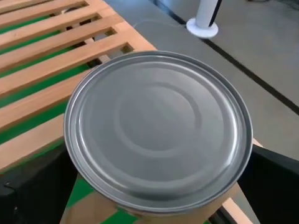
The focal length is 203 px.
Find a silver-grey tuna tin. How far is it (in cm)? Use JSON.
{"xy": [158, 131], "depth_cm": 8.9}
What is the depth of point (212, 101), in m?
0.095
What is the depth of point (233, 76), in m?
1.575
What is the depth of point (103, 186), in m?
0.077
